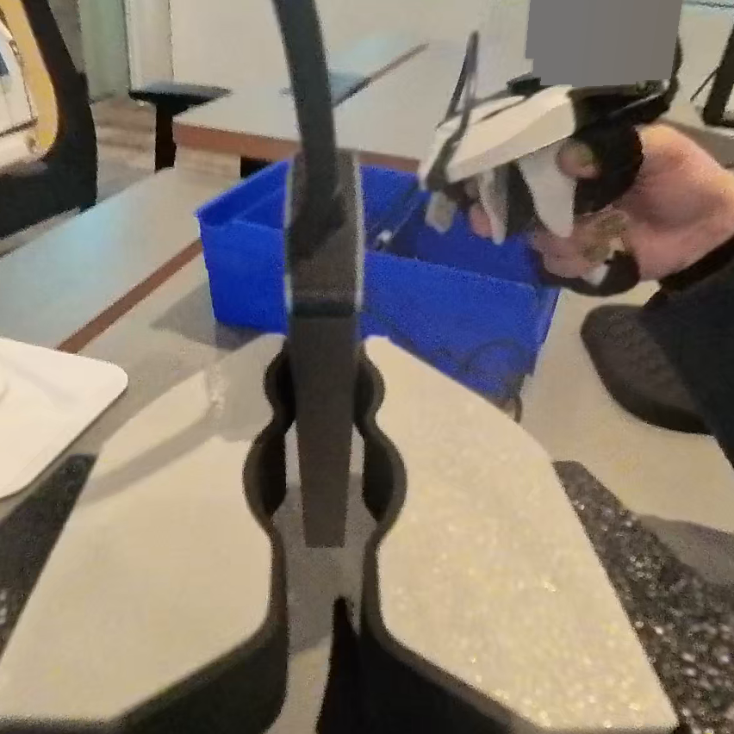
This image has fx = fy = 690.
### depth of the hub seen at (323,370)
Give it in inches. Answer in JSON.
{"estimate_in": 4.1}

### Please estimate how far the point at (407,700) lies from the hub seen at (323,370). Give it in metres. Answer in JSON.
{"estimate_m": 0.049}

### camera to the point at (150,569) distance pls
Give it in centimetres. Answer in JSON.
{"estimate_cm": 7.6}

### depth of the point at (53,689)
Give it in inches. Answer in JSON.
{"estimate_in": 2.5}

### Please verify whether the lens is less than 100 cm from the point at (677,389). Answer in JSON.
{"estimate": true}

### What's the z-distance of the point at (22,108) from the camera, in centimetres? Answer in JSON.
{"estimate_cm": 49.7}

